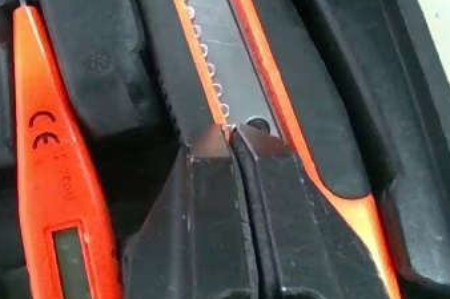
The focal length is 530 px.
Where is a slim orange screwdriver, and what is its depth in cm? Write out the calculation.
Pixel: (60, 234)
Opposite edges: (18, 184), (95, 171)
Apparent size = sqrt((95 - 18)^2 + (184 - 171)^2) = 78 px
True size: about 1.6 cm
Distance from the camera = focal length * true size / apparent size = 530 * 1.6 / 78 = 10.9 cm
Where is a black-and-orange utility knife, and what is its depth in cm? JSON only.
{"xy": [213, 23], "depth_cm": 11.6}
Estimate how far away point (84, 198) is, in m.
0.106
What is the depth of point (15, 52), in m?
0.117
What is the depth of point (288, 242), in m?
0.065
